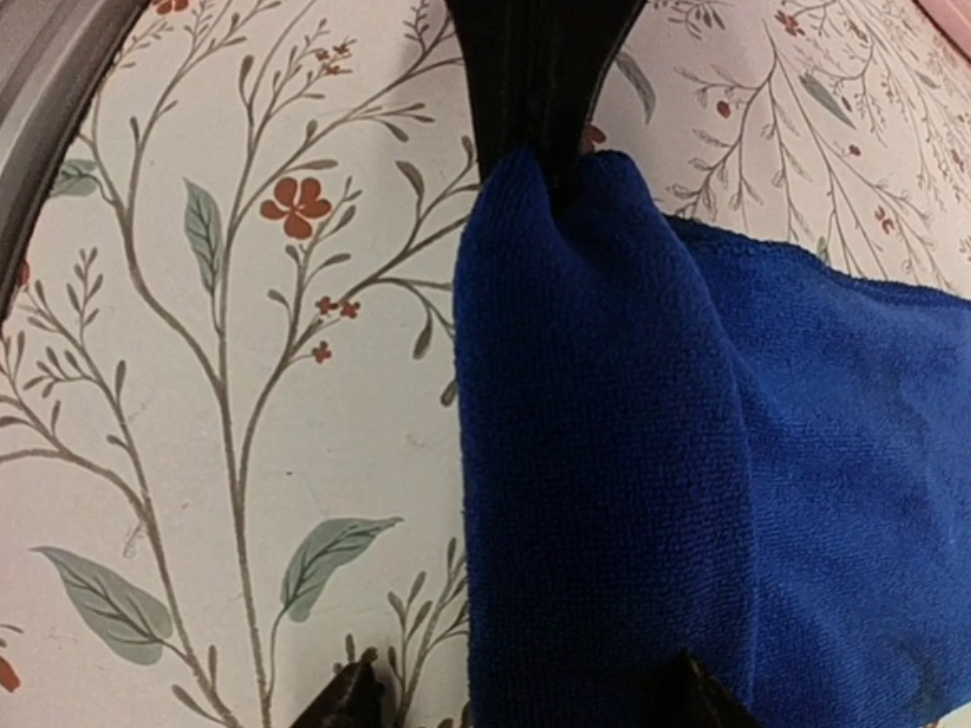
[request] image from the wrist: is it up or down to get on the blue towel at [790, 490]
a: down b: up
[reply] b
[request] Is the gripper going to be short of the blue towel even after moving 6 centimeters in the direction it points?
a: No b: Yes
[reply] a
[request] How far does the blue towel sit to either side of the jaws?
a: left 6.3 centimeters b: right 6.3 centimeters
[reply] b
